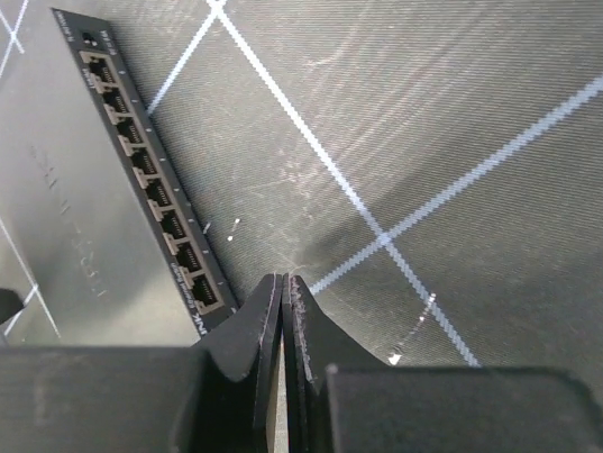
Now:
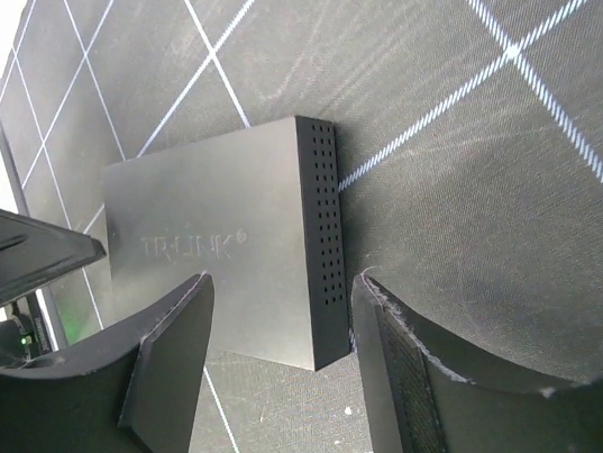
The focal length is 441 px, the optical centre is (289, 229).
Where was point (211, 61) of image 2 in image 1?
[216, 20]
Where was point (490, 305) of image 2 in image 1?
moved
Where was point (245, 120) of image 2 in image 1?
[282, 100]
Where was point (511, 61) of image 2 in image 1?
out of view
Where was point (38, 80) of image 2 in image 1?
out of view
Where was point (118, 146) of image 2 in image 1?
hidden
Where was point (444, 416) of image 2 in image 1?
on the gripper
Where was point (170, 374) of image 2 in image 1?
on the gripper
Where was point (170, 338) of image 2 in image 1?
on the gripper
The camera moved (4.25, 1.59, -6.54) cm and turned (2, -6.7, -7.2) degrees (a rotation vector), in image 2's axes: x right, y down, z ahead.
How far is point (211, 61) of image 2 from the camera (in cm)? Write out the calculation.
In image 1: (216, 20)
Lens distortion: small
Without the rotation = (216, 20) rotated by (-2, 6.7, 7.2) degrees = (294, 36)
Shift in x = 294 − 211 = 83 px
Pixels from centre = 294 − 289 = 5 px
Depth = (focal length × move right − pixels from centre × move ahead) ÷ shift = (441 × 4.25 − 5 × (-6.54)) ÷ 83 = (1874.25 − (-32.7)) ÷ 83 = 1906.95 ÷ 83 = 23.0 cm
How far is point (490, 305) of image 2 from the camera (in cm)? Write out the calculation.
In image 1: it moved, so can't triangulate
Depth ≈ 14.7 cm
